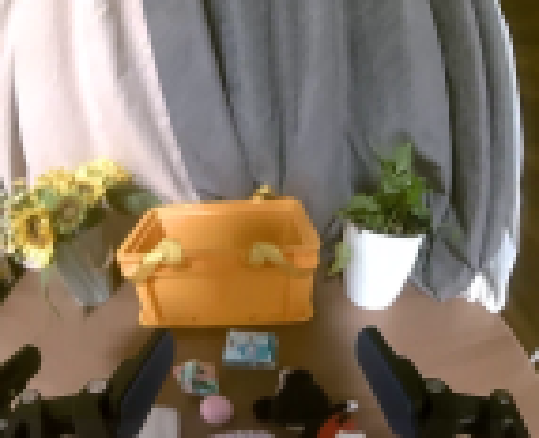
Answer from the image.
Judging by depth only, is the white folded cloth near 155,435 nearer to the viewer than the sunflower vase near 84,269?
Yes.

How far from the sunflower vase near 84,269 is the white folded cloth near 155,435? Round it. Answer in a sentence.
The 3D distance between the white folded cloth near 155,435 and the sunflower vase near 84,269 comes to 0.31 meters.

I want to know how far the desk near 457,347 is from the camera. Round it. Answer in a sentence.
Looking through the camera, the desk near 457,347 is about 0.33 meters away.

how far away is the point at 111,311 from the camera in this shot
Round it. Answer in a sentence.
From the look of it, the point at 111,311 is 0.42 meters from the camera.

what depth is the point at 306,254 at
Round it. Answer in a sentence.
The point at 306,254 has a depth from the camera of 0.35 meters.

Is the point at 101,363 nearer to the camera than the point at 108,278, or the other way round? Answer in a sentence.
Between the point at 108,278 and the point at 101,363, the one closer to the camera is the point at 101,363.

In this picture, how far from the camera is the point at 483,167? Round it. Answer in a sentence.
The point at 483,167 lies at roughly 0.32 meters from the camera.

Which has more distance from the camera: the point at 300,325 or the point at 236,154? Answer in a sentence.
Of the pair the point at 236,154 and the point at 300,325, the one farther out is the point at 236,154.

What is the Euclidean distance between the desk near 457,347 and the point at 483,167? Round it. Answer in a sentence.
The actual distance between the desk near 457,347 and the point at 483,167 is close to 0.30 meters.

